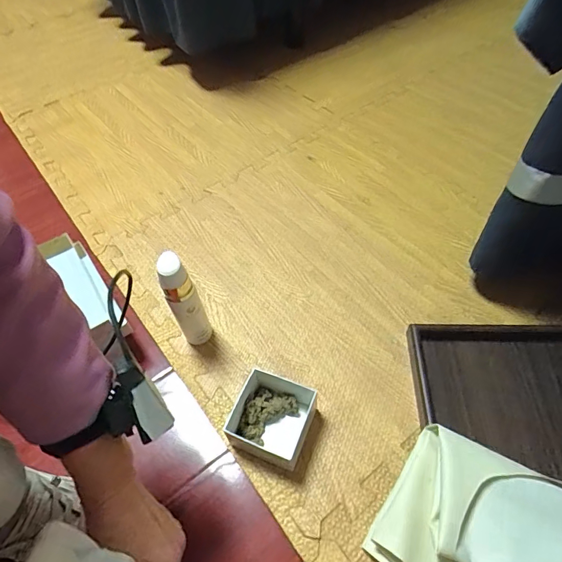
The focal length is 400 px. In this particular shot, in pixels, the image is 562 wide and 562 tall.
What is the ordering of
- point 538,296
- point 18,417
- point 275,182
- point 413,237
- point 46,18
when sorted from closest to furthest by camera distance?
point 18,417 < point 538,296 < point 413,237 < point 275,182 < point 46,18

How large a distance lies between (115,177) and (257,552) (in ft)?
2.36

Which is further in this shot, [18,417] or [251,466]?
[251,466]

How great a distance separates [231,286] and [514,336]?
16.63 inches

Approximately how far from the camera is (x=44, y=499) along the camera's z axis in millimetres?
402

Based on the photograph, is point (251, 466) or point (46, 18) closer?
point (251, 466)

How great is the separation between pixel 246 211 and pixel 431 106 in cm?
50.4

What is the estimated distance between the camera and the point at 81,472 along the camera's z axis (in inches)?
13.11

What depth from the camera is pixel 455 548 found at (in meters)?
0.39

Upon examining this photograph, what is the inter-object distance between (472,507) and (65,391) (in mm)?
398

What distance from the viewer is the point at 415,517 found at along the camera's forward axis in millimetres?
414

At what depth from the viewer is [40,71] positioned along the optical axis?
3.687 ft

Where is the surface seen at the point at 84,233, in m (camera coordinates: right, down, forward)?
(-0.367, -0.089, 0.754)

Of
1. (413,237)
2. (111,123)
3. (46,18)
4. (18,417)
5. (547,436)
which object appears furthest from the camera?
(46,18)

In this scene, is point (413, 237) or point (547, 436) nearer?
point (547, 436)

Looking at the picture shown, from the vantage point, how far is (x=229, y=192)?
31.12 inches

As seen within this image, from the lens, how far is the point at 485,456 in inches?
17.12

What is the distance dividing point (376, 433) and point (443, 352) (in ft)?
0.48

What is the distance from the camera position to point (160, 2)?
0.92 meters

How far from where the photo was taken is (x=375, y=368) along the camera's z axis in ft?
1.85

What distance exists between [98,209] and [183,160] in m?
0.20

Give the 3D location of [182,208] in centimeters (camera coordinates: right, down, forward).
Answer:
(-18.7, -13.9, 77.2)

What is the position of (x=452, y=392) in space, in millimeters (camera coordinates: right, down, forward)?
(224, 146, 530)
